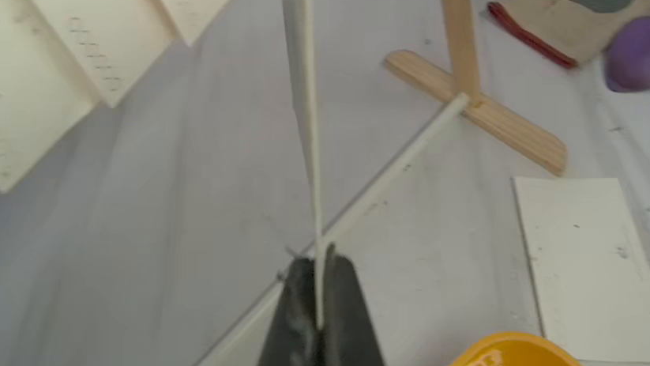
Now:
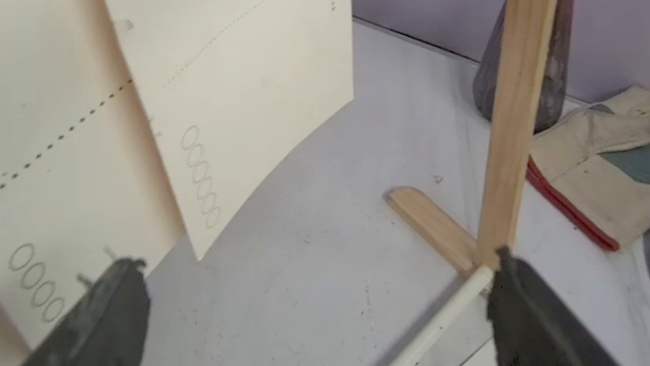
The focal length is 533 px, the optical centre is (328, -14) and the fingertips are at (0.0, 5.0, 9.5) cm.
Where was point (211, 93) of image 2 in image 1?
out of view
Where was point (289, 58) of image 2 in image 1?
out of view
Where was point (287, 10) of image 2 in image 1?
out of view
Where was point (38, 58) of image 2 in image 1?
out of view
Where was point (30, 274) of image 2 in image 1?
[81, 36]
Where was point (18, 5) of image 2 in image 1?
out of view
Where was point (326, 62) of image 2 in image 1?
out of view
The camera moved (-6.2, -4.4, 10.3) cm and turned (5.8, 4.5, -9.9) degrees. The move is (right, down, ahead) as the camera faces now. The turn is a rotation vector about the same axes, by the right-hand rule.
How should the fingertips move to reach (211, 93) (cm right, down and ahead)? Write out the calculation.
Match in image 1: out of view, so can't triangulate
Depth ~ 17.0 cm
Right of the camera ~ -3.7 cm
Down from the camera ~ 3.2 cm
Offset = (right, down, depth) - fingertips = (-3.7, 3.2, 17.0) - (0.0, 5.0, 9.5) = (-3.7, -1.8, 7.5) cm
Between the fingers? no
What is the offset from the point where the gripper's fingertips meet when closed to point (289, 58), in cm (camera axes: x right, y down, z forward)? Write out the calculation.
Match in image 1: out of view, so can't triangulate
Depth ~ 19.8 cm
Right of the camera ~ -1.4 cm
Down from the camera ~ 2.5 cm
Offset = (right, down, depth) - fingertips = (-1.4, 2.5, 19.8) - (0.0, 5.0, 9.5) = (-1.4, -2.5, 10.3) cm
Between the fingers? no
